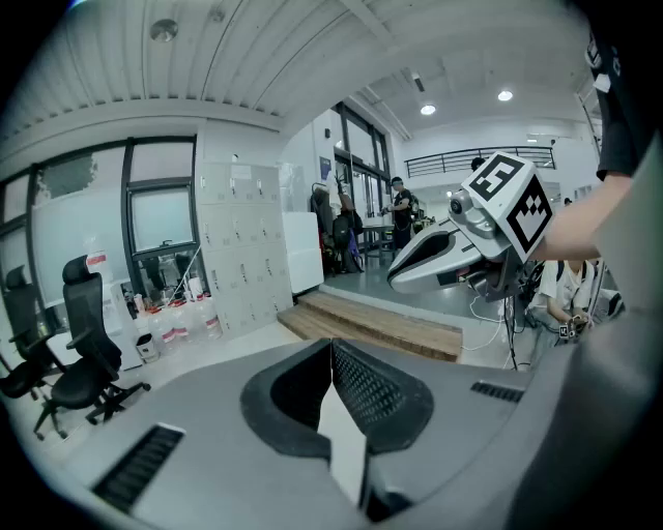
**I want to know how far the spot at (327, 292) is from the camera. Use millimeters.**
2274 mm.

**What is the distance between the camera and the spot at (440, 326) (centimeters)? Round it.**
119 cm.

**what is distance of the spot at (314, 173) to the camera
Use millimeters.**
2730 mm.

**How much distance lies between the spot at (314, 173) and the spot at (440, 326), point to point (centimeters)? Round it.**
306 cm.

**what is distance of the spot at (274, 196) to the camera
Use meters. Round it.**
1.79 m.

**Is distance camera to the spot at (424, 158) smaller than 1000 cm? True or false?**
True.

